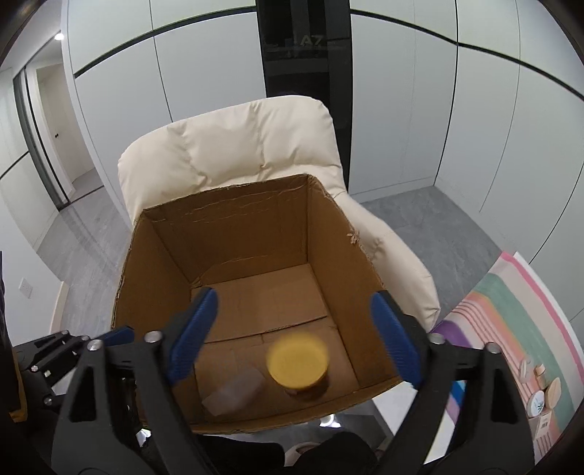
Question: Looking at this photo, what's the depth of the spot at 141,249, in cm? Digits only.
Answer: 26.8

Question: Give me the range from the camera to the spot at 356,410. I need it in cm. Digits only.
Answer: 25.8

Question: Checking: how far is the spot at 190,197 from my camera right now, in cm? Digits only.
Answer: 30.9

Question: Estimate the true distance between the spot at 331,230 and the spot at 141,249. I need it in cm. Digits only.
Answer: 27.1

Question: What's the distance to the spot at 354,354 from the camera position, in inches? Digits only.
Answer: 12.0

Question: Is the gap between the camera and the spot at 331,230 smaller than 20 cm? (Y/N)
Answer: N

